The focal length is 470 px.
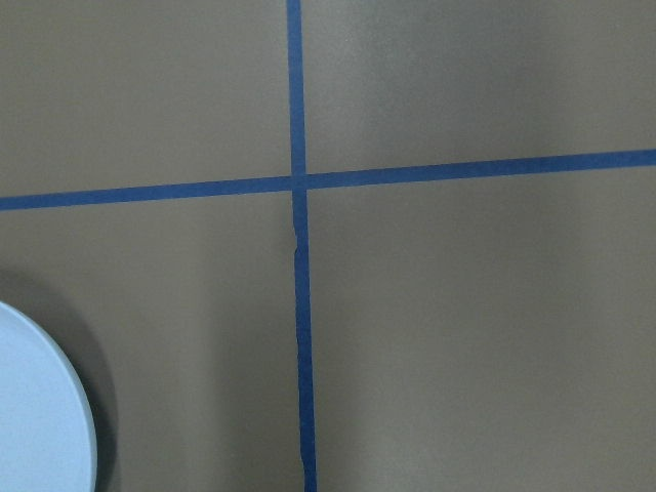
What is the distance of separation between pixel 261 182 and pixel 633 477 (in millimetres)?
294

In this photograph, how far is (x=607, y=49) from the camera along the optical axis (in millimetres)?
297

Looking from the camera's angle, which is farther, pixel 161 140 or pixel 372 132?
pixel 161 140

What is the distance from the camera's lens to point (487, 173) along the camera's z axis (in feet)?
0.99

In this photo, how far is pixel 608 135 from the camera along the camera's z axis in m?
0.29

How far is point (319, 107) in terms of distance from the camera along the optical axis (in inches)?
12.64

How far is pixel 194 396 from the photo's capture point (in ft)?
1.06

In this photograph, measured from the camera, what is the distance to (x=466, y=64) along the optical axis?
30.9 cm

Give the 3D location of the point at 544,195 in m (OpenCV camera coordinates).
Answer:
(0.135, -0.031, 0.297)

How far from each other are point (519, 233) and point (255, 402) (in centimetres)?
20.3

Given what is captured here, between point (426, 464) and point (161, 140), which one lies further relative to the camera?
point (161, 140)

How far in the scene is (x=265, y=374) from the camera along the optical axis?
316 millimetres

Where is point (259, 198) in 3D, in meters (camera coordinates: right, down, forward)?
(-0.047, -0.031, 0.323)

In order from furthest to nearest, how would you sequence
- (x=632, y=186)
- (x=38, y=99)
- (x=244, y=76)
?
1. (x=38, y=99)
2. (x=244, y=76)
3. (x=632, y=186)

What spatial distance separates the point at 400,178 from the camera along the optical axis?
1.018ft

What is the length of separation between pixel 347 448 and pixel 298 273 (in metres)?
0.12

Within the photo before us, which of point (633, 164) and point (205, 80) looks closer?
point (633, 164)

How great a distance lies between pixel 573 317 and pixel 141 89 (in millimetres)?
328

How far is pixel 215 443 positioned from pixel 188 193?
171mm

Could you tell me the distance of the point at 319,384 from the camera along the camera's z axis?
12.22 inches

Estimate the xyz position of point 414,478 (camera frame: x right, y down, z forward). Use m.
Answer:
(0.054, 0.147, 0.298)

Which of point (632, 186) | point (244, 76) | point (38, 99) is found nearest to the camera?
point (632, 186)

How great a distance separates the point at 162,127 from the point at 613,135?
298mm
